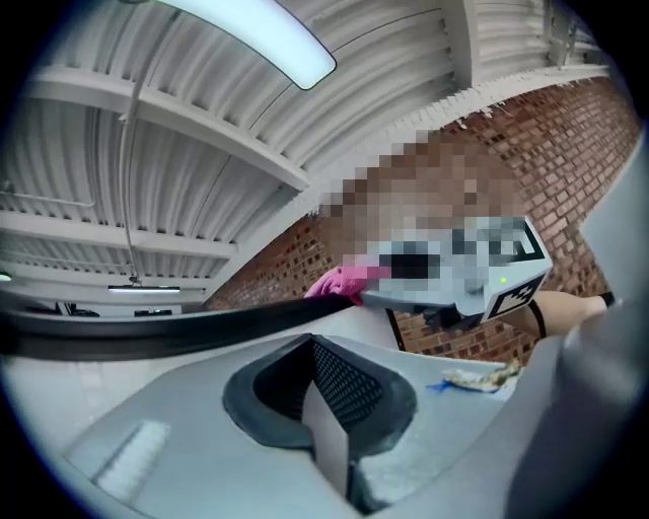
Operator: What is the distance between the camera and the surface at 257,204 in feet? A rough figure will do.
Robot: Roughly 5 ft.
Operator: Compute the depth of the surface at 331,149 in camera coordinates. Use feet. A rough figure will do.
Robot: Roughly 4 ft.
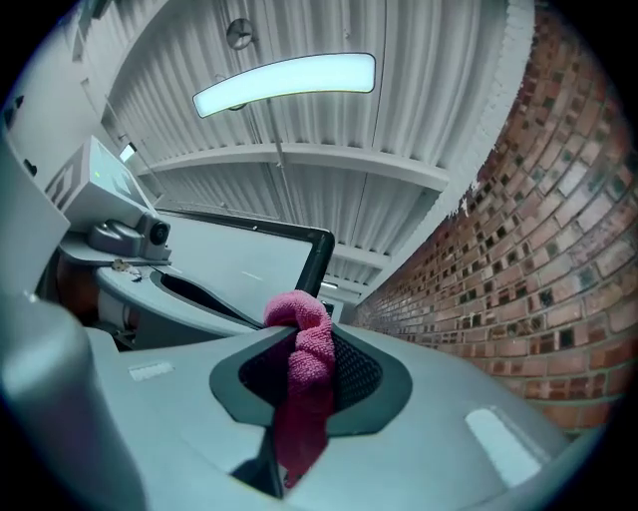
Operator: What is the distance between the camera and the surface at 367,152 in feet? A rough figure will do.
Robot: Roughly 3 ft.
Operator: Compute the depth of the surface at 382,296 in camera coordinates. Use feet. A rough figure will do.
Robot: Roughly 6 ft.
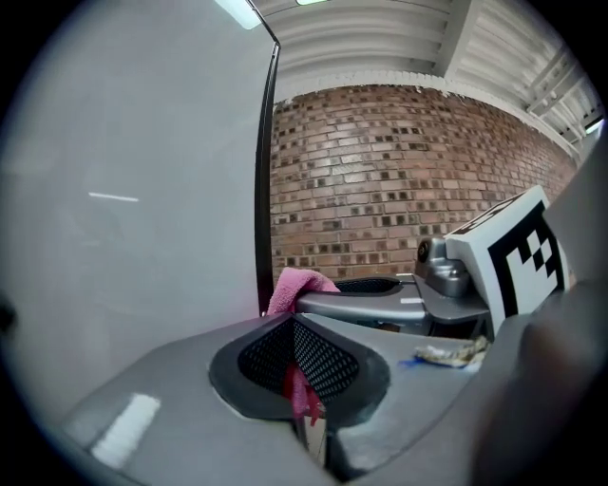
Operator: What is the distance between the camera and the surface at 399,127 in feet? A rough figure will do.
Robot: Roughly 2 ft.
Operator: Compute the depth of the surface at 387,167 in camera coordinates. Use feet. A rough figure will do.
Robot: Roughly 2 ft.
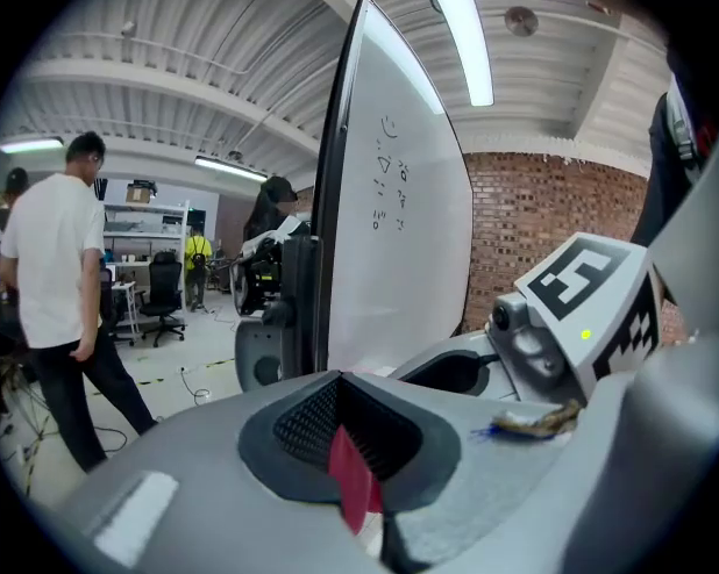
Operator: What is the distance between the camera and the surface at 483,228 in feet? A rough figure will do.
Robot: Roughly 5 ft.
Operator: Compute the depth of the surface at 486,193 in camera coordinates. Use feet. A rough figure will do.
Robot: Roughly 5 ft.
